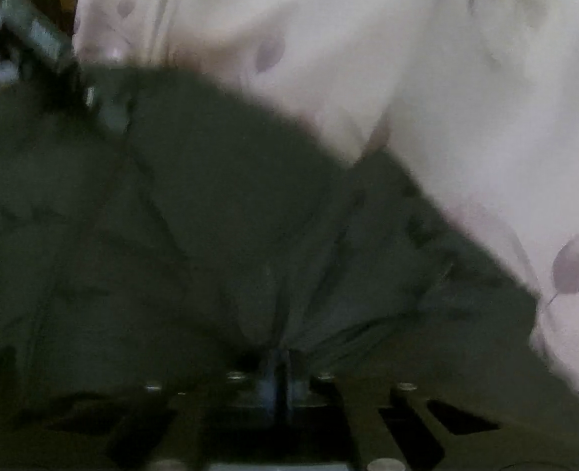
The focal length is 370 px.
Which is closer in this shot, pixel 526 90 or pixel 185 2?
pixel 526 90

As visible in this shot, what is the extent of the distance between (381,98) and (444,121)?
99mm

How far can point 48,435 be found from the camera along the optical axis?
56mm

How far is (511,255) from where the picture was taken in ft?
1.173

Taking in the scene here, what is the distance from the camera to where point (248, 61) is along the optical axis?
0.584 metres

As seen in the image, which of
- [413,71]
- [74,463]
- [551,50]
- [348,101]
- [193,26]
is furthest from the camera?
[193,26]

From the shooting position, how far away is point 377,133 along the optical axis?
43.0 cm

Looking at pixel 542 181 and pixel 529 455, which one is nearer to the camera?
pixel 529 455

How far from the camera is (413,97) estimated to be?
382 millimetres

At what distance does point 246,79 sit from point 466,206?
0.413m

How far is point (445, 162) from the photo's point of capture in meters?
0.384

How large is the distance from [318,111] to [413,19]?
0.191m

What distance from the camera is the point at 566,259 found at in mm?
317

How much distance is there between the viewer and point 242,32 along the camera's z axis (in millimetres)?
549

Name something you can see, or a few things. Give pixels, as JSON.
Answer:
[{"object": "large dark grey garment", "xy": [181, 236]}]

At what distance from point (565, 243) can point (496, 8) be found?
0.251 meters

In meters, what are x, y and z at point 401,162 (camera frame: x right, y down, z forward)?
(0.129, -0.086, 0.413)

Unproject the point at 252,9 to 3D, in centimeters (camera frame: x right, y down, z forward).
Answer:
(-5.7, -36.8, 52.2)
